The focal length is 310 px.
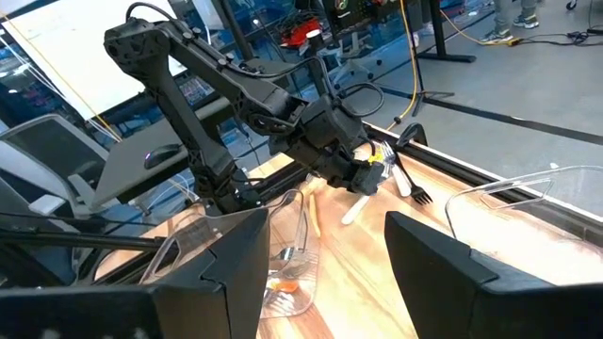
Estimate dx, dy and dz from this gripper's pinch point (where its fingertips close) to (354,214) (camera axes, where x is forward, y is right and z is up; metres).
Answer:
(0.448, 0.076, -0.064)

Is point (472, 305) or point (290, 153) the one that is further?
point (290, 153)

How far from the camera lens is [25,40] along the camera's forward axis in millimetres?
2442

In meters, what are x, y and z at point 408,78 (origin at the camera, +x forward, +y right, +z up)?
(3.104, 1.032, 0.923)

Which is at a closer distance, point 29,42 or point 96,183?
point 96,183

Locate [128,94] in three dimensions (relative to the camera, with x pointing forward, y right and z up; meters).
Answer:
(2.879, -1.701, 0.709)

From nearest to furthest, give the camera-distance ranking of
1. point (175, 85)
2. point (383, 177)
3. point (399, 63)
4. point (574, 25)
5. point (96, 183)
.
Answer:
point (175, 85)
point (383, 177)
point (96, 183)
point (574, 25)
point (399, 63)

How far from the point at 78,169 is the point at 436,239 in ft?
7.688

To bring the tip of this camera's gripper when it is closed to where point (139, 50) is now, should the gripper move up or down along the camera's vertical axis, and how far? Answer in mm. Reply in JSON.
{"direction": "up", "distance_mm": 199}

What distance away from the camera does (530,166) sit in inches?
63.96

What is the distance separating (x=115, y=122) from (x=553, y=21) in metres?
4.424

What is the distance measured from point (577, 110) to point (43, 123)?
3093 millimetres

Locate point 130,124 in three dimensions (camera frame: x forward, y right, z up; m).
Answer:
(3.087, -1.803, 0.452)

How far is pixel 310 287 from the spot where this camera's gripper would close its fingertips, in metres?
0.390

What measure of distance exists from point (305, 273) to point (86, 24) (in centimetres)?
313.0

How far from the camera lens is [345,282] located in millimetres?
448

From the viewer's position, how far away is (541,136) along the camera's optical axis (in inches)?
69.92

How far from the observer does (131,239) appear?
616mm

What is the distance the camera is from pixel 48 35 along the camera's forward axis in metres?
2.493

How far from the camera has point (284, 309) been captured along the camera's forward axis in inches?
17.70

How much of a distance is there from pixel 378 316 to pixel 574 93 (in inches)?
94.38

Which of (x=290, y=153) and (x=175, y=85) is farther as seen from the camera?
(x=175, y=85)

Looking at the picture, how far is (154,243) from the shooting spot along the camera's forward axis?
0.633 m

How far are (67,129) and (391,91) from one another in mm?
2605

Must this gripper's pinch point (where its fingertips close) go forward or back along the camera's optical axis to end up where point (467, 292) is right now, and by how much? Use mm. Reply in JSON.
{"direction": "back", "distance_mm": 46}

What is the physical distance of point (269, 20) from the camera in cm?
336.4

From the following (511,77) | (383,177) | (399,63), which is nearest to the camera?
(383,177)
